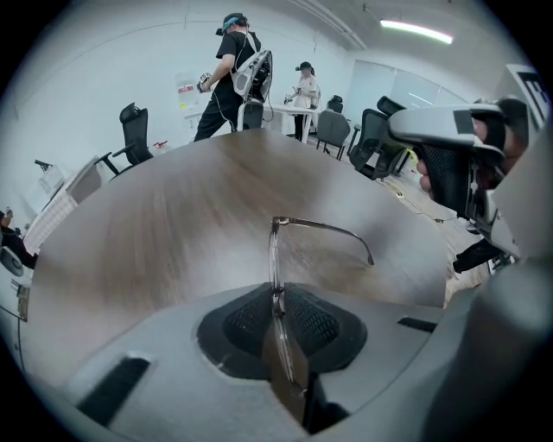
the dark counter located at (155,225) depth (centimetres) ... 16.7
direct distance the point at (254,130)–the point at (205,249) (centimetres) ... 53.9
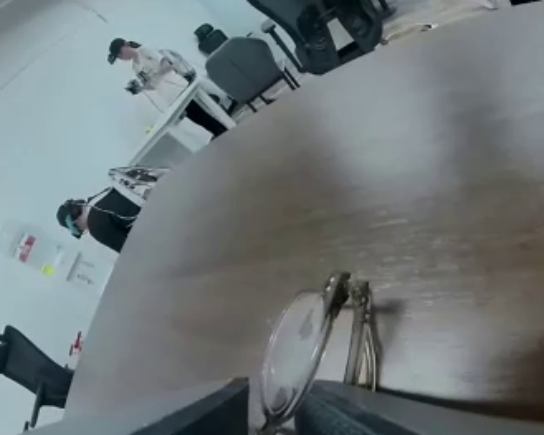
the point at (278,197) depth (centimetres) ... 20.9
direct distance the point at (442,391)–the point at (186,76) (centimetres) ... 274.8
